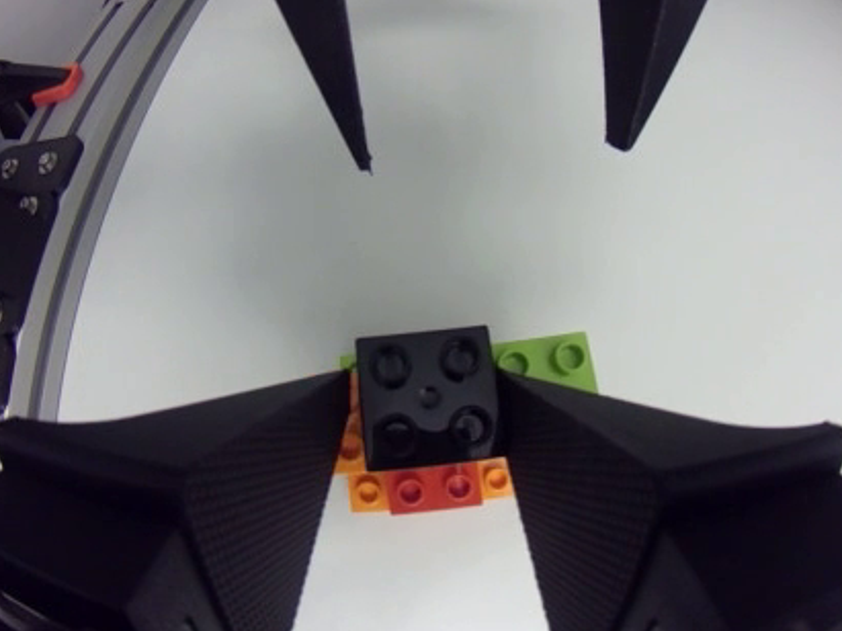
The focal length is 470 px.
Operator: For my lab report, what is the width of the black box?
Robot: I'd put it at 3.9 centimetres.
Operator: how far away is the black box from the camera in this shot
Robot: Roughly 12.8 centimetres.
